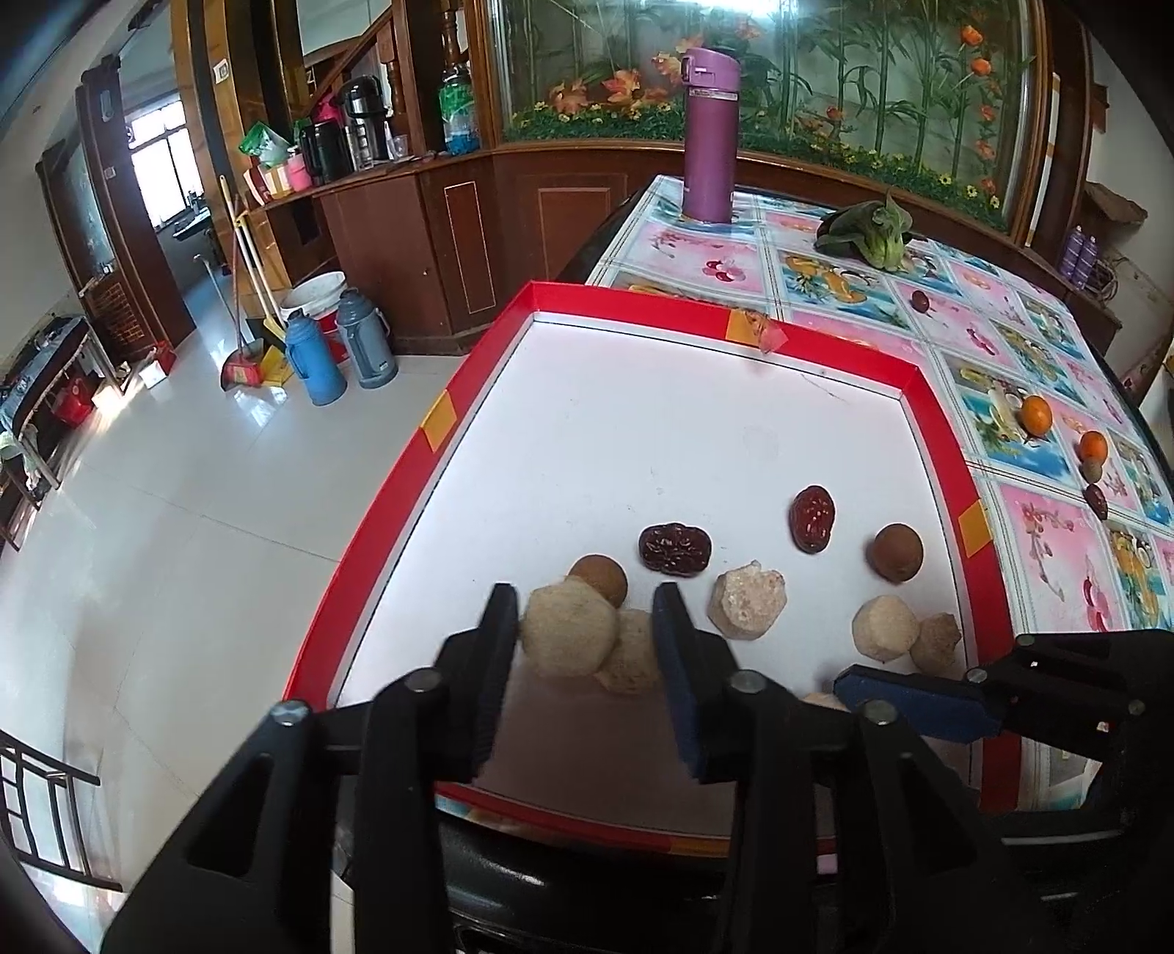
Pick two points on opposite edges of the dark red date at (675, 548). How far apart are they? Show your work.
Real size ~ 2.7 cm
Endpoints: (639, 540), (710, 557)
Size in the image = sqrt((710 - 639)**2 + (557 - 540)**2) = 73 px
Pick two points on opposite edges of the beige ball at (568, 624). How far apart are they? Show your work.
Real size ~ 2.7 cm
Endpoints: (568, 577), (568, 676)
Size in the image = 676 - 577 = 99 px
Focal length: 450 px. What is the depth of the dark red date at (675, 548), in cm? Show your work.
Depth = focal length * real size / size in the image = 450 * 2.7 / 73 = 16.6 cm
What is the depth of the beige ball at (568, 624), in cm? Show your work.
Depth = focal length * real size / size in the image = 450 * 2.7 / 99 = 12.3 cm
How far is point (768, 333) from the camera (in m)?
0.235
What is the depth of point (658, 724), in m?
0.131
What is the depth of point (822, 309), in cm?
32.1
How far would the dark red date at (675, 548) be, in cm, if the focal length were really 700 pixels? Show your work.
Depth = focal length * real size / size in the image = 700 * 2.7 / 73 = 25.9 cm
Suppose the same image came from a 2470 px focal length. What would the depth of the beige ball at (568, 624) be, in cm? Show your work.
Depth = focal length * real size / size in the image = 2470 * 2.7 / 99 = 67.4 cm
